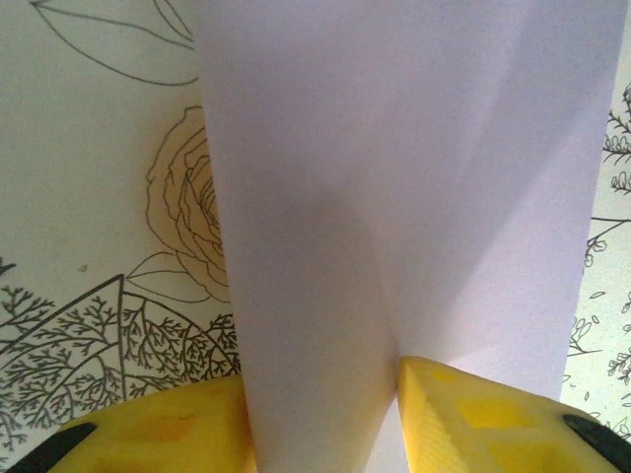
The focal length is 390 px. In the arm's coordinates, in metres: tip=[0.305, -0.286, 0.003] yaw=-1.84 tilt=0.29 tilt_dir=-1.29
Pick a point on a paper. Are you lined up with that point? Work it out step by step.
Paper: at (414, 177)
Going straight down, the gripper lands at: (326, 377)
Offset right in the picture ≈ 0.018 m
Offset up in the picture ≈ 0.048 m
Picture right, in the arm's axes = (cos(yaw), sin(yaw)) = (cos(-1.84), sin(-1.84)) = (-0.266, -0.964)
Picture up, in the arm's axes = (-sin(yaw), cos(yaw)) = (0.964, -0.266)
Move = offset right × picture right + offset up × picture up = 0.018 × (-0.266, -0.964) + 0.048 × (0.964, -0.266) = (0.041, -0.030) m
Goal = tip + move = (0.305, -0.286) + (0.041, -0.030) = (0.346, -0.316) m
Distance to move = √(0.041² + (-0.030)²) = 0.051 m
Lined up (within 0.02 m)? 0.051 ≥ 0.02, so no
